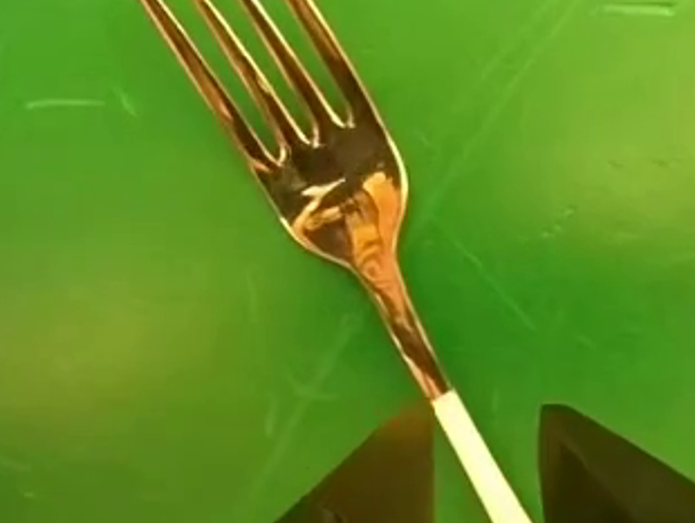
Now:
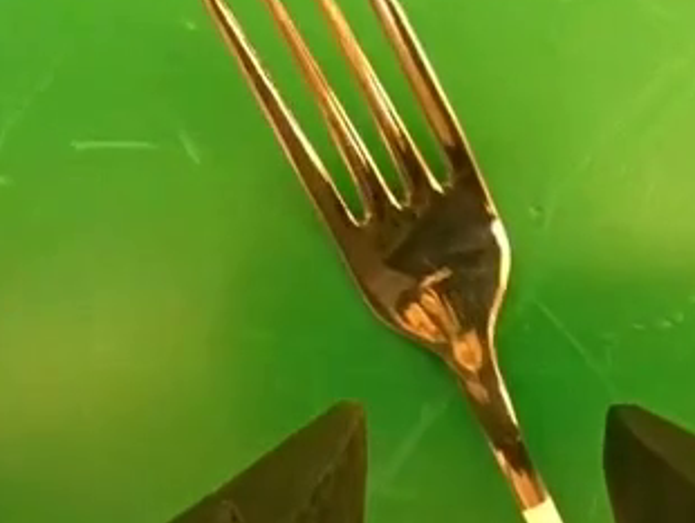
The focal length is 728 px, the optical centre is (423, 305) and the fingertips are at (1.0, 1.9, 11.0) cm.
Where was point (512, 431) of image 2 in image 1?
[416, 333]
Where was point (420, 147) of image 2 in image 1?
[323, 90]
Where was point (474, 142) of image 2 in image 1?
[370, 84]
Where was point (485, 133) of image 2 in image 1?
[378, 76]
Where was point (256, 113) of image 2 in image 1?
[178, 68]
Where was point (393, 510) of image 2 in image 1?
[325, 411]
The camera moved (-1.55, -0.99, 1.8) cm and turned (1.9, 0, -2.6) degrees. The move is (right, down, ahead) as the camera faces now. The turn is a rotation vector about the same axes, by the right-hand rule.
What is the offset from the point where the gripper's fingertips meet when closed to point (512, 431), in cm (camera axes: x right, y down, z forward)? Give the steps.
In image 1: (416, 333)
Lens distortion: small
Without the rotation = (416, 333) rotated by (-1.9, 0, 2.6) degrees = (414, 357)
Disparity in x = 414 - 512 = -98 px
Pixels from centre = 414 - 423 = -9 px
Depth = (focal length · move right - pixels from centre · move ahead) / disparity = (728 · (-1.55) - (-9) · 1.8) / (-98) = (-1128.4 - (-16.2)) / (-98) = -1112.2 / (-98) = 11.3 cm
Right of the camera = (x - centre x) · depth / focal length = (512 - 423) · 11.3 / 728 = 1.4 cm
Down from the camera = (y - centre y) · depth / focal length = (431 - 305) · 11.3 / 728 = 2.0 cm
Offset = (right, down, depth) - fingertips = (1.4, 2.0, 11.3) - (1.0, 1.9, 11.0) = (0.4, 0.1, 0.3) cm
Between the fingers? yes
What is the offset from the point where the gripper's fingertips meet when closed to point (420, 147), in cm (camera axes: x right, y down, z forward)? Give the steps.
In image 1: (323, 90)
Lens distortion: small
Without the rotation = (323, 90) rotated by (-1.9, 0, 2.6) degrees = (333, 112)
Disparity in x = 333 - 420 = -87 px
Pixels from centre = 333 - 423 = -90 px
Depth = (focal length · move right - pixels from centre · move ahead) / disparity = (728 · (-1.55) - (-90) · 1.8) / (-87) = (-1128.4 - (-162)) / (-87) = -966.4 / (-87) = 11.1 cm
Right of the camera = (x - centre x) · depth / focal length = (420 - 423) · 11.1 / 728 = 0.0 cm
Down from the camera = (y - centre y) · depth / focal length = (147 - 305) · 11.1 / 728 = -2.4 cm
Offset = (right, down, depth) - fingertips = (0.0, -2.4, 11.1) - (1.0, 1.9, 11.0) = (-1.0, -4.3, 0.1) cm
Between the fingers? no
